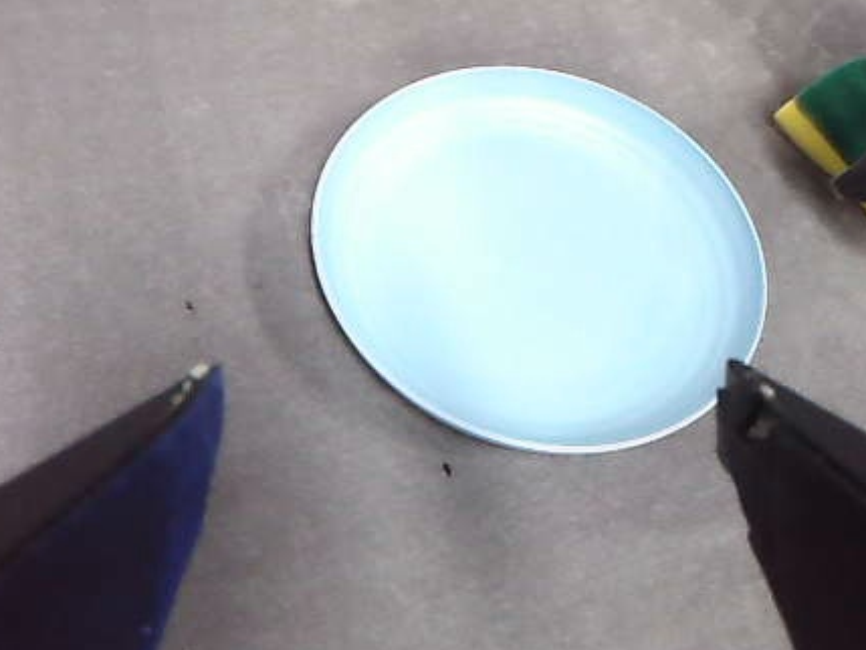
What is the current distance between the fingertips and the plate at pixel (537, 253)? (Unit: centimetres) Just the number.

28.5

Depth to the cloth at pixel (858, 110), please. (Unit: centimetres) Just the number.

45.9

I'm aiming for the cloth at pixel (858, 110): left or right from here?

right

